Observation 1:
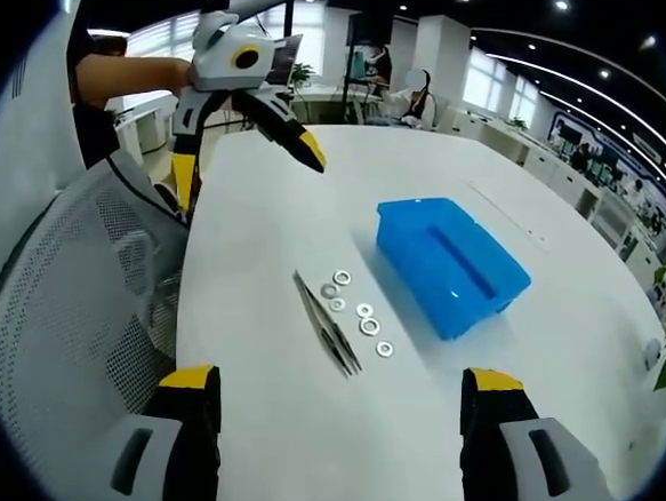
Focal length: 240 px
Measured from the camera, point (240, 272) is 25 cm away.
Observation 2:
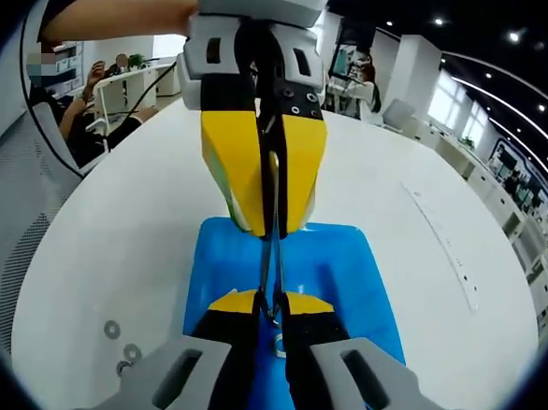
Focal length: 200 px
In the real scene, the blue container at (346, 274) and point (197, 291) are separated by 12 cm, point to point.
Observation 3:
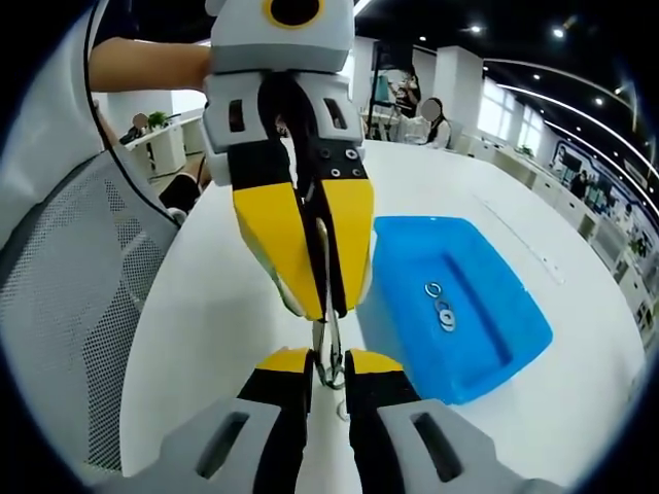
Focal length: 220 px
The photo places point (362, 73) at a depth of 300 cm.
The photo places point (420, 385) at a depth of 12 cm.
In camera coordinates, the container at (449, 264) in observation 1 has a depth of 28 cm.
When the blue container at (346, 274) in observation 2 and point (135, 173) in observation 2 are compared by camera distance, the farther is point (135, 173) in observation 2.
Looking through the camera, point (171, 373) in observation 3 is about 12 cm away.
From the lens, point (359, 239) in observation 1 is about 31 cm away.
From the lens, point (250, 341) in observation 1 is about 19 cm away.
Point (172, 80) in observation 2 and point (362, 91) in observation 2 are 335 cm apart.
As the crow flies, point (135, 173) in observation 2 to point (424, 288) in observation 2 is 41 cm.
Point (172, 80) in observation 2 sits 290 cm from the camera.
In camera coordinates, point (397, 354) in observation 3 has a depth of 15 cm.
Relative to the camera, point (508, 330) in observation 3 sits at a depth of 15 cm.
